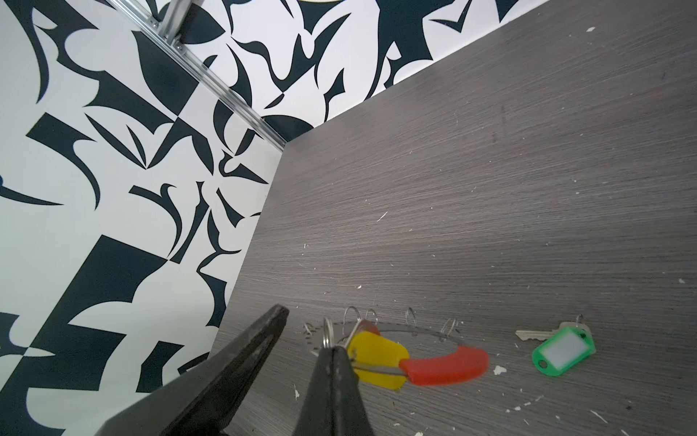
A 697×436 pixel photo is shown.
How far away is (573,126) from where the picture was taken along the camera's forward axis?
0.941 feet

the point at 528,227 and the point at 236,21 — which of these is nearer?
the point at 528,227

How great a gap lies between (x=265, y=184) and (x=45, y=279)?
53.8 centimetres

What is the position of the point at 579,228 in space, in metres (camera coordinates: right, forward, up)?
(0.247, 0.243, -0.008)

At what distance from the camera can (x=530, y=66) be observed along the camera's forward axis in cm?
36.0

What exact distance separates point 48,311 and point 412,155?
0.724 m

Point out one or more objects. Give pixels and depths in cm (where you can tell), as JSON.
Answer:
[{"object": "yellow-tagged key", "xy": [376, 359]}, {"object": "small silvery split ring", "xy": [327, 331]}, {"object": "green-tagged key", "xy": [562, 352], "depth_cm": 21.1}, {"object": "red sleeve", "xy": [445, 368]}]

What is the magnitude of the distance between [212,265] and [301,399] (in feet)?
1.475

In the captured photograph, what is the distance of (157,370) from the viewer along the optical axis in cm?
56.4

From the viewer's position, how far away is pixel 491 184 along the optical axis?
1.048 feet

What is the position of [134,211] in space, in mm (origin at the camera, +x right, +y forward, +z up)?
(-463, 570, 19)

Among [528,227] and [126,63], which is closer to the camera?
[528,227]

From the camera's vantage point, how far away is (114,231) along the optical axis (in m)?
0.538

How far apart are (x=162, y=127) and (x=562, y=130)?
0.804 metres

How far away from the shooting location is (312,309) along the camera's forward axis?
0.429m

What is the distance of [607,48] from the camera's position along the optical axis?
30.2cm

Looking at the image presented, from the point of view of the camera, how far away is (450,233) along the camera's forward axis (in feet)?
1.071

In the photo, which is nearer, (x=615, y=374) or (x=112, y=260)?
(x=615, y=374)
